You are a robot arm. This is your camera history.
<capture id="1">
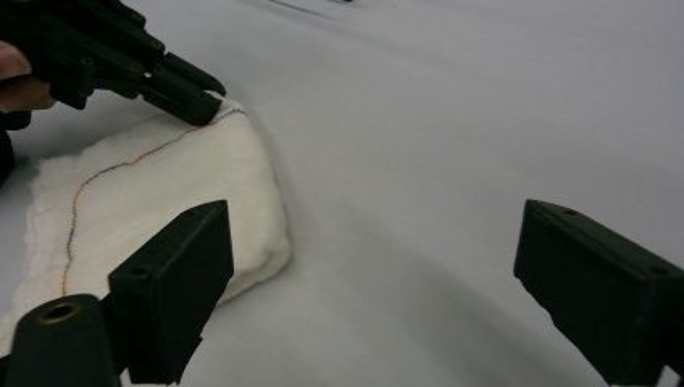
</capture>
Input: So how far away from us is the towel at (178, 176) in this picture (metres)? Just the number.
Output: 0.184
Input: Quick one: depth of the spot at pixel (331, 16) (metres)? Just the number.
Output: 0.284
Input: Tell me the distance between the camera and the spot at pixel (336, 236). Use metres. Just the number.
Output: 0.163
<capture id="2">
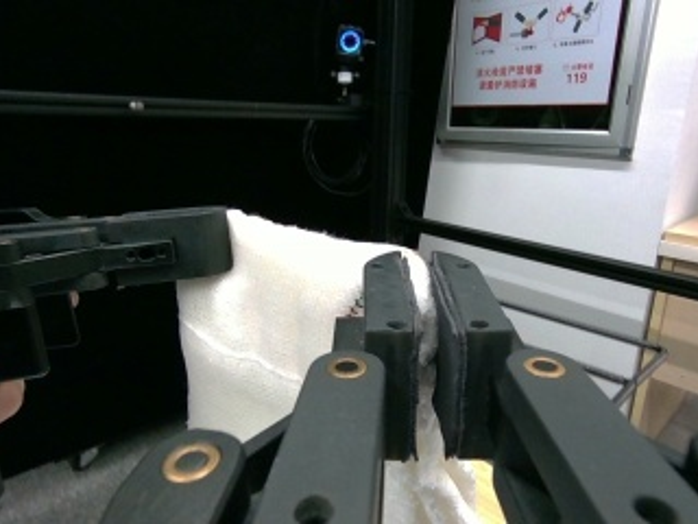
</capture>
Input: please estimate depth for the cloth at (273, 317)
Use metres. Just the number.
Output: 0.172
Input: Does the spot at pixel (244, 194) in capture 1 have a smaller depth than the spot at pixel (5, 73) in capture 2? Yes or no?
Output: yes
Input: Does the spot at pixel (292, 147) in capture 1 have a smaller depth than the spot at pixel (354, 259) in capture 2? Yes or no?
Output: no
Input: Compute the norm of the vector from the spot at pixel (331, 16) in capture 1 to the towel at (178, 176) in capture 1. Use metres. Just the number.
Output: 0.185
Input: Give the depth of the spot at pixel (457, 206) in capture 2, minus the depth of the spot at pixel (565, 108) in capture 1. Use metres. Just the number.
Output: 1.431
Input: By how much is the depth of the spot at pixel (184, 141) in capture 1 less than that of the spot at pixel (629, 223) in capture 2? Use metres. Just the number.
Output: 1.005
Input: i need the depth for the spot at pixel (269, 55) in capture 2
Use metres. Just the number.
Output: 1.263
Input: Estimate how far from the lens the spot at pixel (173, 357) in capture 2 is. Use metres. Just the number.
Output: 1.494
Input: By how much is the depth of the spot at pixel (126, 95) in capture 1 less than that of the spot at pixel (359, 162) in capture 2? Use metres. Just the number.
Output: 1.314
